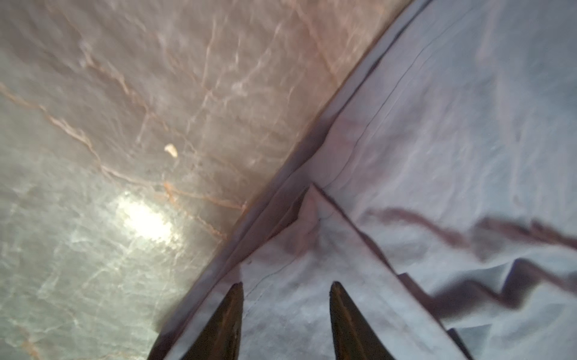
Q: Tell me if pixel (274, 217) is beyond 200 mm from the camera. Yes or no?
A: No
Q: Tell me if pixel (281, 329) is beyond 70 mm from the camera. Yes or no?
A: Yes
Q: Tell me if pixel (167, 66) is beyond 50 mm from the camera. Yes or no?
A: Yes
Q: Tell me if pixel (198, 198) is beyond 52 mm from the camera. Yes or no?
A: Yes
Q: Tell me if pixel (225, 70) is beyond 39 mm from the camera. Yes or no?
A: Yes
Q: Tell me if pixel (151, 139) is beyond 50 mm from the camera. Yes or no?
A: Yes
